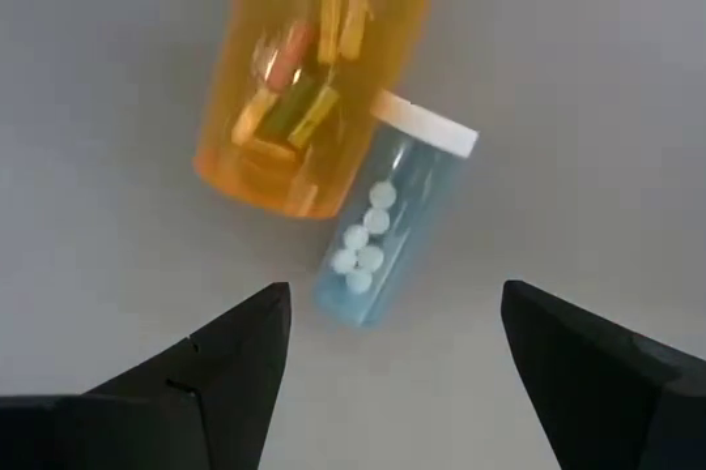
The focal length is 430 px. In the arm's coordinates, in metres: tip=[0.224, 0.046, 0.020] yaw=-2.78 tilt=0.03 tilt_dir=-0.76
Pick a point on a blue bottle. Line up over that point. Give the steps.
Blue bottle: at (379, 223)
Where the gripper would land: (401, 266)
Gap right in the image ≈ -0.006 m
Gap up in the image ≈ 0.014 m
Image right, in the arm's axes = (cos(yaw), sin(yaw)) = (cos(-2.78), sin(-2.78)) = (-0.935, -0.354)
Image up, in the arm's axes = (-sin(yaw), cos(yaw)) = (0.354, -0.935)
Move = gap right · image right + gap up · image up = -0.006 · (-0.935, -0.354) + 0.014 · (0.354, -0.935) = (0.011, -0.011) m
Target = tip + move = (0.224, 0.046) + (0.011, -0.011) = (0.235, 0.035) m
Length of the move = √(0.011² + (-0.011)²) = 0.016 m
Lined up before moving (within 0.02 m)? 0.016 < 0.02, so yes
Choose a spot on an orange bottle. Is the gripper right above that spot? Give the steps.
Orange bottle: at (300, 97)
Where the gripper would land: (401, 266)
Gap right in the image ≈ -0.027 m
Gap up in the image ≈ 0.051 m
Image right, in the arm's axes = (cos(yaw), sin(yaw)) = (cos(-2.78), sin(-2.78)) = (-0.935, -0.354)
Image up, in the arm's axes = (-sin(yaw), cos(yaw)) = (0.354, -0.935)
Move = gap right · image right + gap up · image up = -0.027 · (-0.935, -0.354) + 0.051 · (0.354, -0.935) = (0.043, -0.038) m
Target = tip + move = (0.224, 0.046) + (0.043, -0.038) = (0.267, 0.008) m
Length of the move = √(0.043² + (-0.038)²) = 0.057 m
Lined up (within 0.02 m)? 0.057 ≥ 0.02, so no
